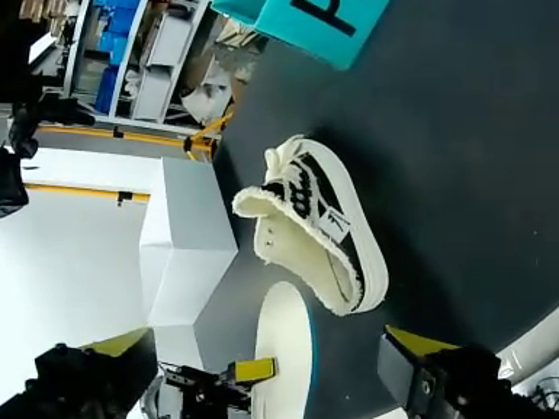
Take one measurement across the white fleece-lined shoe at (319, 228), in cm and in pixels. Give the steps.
Real span ≈ 13.1 cm
Endpoints: (261, 258), (360, 209)
Span in the image = √((360 - 261)² + (258 - 209)²) = 110 px
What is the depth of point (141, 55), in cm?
198.9
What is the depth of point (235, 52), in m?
1.72
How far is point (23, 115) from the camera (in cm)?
143.7
